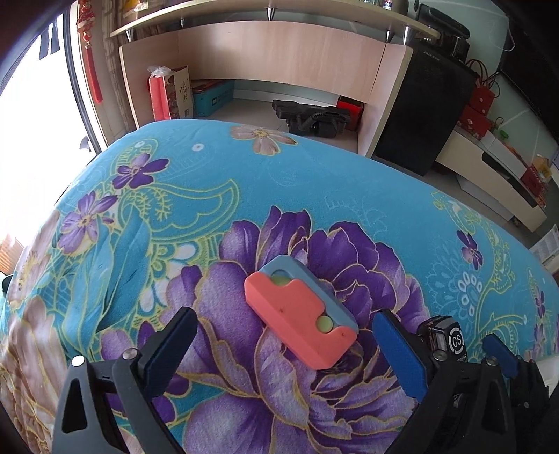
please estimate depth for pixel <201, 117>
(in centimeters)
105.0 centimeters
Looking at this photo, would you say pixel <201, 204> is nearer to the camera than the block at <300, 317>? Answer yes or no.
no
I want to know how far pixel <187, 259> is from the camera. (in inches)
5.4 inches
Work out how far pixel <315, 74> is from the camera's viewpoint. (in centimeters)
85.8 centimeters
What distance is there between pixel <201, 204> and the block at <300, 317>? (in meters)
0.118 meters
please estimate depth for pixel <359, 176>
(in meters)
0.202 meters
